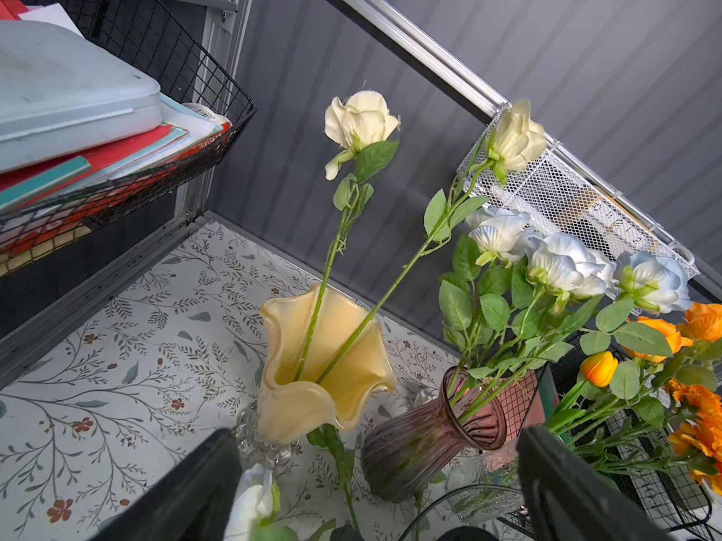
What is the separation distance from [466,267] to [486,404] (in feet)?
0.56

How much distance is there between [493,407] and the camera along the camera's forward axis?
1.265ft

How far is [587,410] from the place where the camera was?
419mm

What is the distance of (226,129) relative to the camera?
12.19 inches

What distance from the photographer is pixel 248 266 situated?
623 millimetres

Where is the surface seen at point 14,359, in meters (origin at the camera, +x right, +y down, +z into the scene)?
(-0.398, 0.095, 0.370)

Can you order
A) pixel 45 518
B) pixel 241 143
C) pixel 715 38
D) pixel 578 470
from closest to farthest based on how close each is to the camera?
pixel 578 470
pixel 45 518
pixel 715 38
pixel 241 143

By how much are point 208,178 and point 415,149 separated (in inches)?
16.58

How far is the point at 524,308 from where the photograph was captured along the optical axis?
354 millimetres

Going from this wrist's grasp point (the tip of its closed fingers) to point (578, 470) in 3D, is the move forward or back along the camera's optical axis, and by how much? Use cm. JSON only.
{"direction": "back", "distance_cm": 2.5}

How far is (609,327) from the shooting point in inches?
14.16

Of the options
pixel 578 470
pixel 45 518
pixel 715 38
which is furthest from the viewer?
pixel 715 38

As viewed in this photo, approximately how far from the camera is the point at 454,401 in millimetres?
390

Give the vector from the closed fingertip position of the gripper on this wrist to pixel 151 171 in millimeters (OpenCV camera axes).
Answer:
(-149, -115, 123)

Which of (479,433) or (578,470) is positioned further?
(479,433)

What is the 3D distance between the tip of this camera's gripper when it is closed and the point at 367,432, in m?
0.47

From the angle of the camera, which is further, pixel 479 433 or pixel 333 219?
pixel 333 219

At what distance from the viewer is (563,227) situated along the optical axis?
48.1 cm

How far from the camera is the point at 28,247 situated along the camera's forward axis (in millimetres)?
189

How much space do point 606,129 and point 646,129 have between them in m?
0.06

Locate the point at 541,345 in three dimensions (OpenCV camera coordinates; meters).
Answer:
(0.229, 0.089, 0.375)

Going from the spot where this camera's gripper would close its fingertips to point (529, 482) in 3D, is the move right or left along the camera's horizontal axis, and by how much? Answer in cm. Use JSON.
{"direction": "right", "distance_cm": 4.5}

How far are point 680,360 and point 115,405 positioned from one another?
28.12 inches

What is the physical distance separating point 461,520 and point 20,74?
26.28 inches

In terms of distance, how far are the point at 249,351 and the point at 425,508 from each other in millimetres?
363

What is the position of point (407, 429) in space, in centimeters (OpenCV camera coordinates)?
(6.4, 20.3, 41.2)
